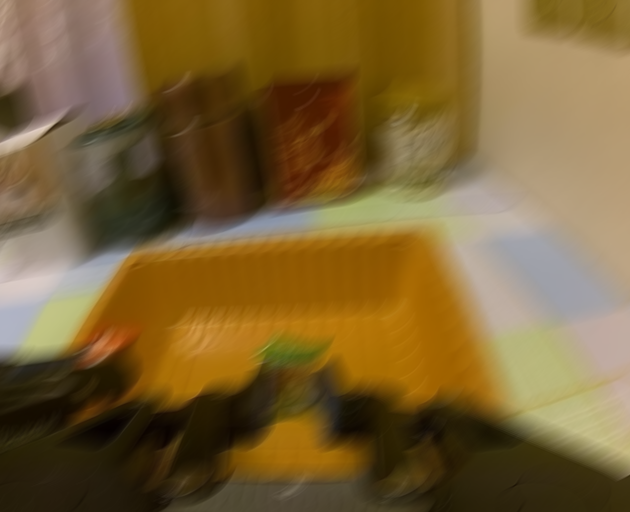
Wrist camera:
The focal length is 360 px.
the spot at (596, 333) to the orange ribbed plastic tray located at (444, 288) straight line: 17.5 cm
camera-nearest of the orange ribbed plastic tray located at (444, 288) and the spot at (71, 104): the orange ribbed plastic tray located at (444, 288)
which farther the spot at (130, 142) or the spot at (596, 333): the spot at (130, 142)
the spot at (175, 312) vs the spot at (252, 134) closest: the spot at (175, 312)
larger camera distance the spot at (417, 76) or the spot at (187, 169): the spot at (417, 76)
